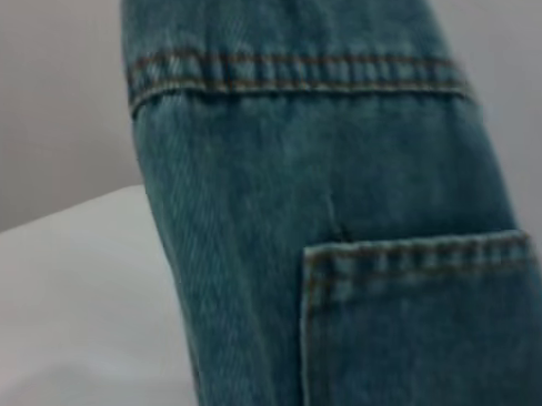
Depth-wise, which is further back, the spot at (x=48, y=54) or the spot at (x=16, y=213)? the spot at (x=16, y=213)
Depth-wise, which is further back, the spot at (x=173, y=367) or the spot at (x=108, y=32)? the spot at (x=108, y=32)
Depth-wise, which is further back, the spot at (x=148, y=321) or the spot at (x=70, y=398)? the spot at (x=148, y=321)
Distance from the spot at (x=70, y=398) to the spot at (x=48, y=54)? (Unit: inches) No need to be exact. 19 in
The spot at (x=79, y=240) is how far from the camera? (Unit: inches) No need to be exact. 26 in
